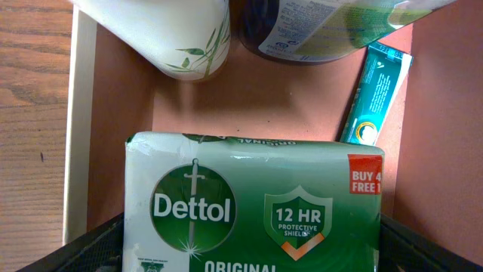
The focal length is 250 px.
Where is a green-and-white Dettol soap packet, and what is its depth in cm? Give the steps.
Pixel: (245, 205)
Edges: (125, 201), (379, 208)
Size in pixels = sqrt((379 - 125)**2 + (208 - 201)**2) = 254 px
Real size ~ 7.7 cm
Distance from the camera = focal length * real size / size in pixels = 250 * 7.7 / 254 = 7.6 cm
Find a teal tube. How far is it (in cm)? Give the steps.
Pixel: (388, 61)
Edges: (357, 91), (392, 102)
Size in pixels = sqrt((392 - 357)**2 + (102 - 91)**2) = 37 px
Real size ~ 2.5 cm
Distance from the camera = focal length * real size / size in pixels = 250 * 2.5 / 37 = 16.9 cm
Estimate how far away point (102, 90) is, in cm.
9.8
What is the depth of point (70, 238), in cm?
8.6
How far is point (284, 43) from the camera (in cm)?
12.9
